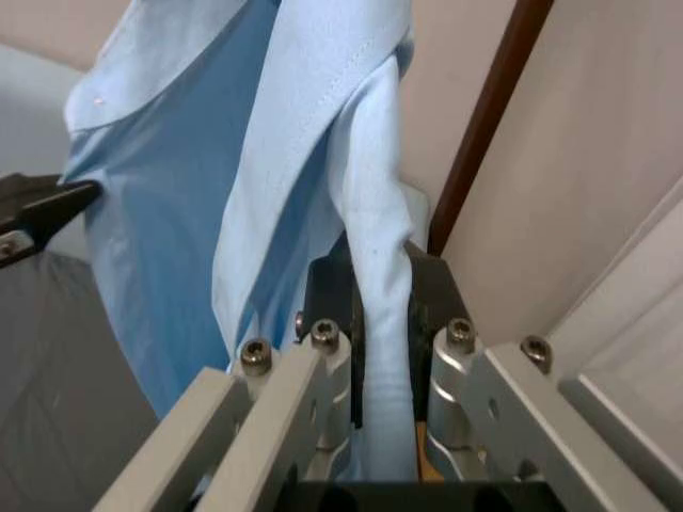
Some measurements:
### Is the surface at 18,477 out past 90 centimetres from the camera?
nope

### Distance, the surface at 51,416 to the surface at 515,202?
About 97.9 centimetres apart.

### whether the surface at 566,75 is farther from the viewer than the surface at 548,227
nope

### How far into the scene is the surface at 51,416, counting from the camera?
63.7 centimetres or so.

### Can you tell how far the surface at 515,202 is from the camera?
Roughly 74.7 centimetres.

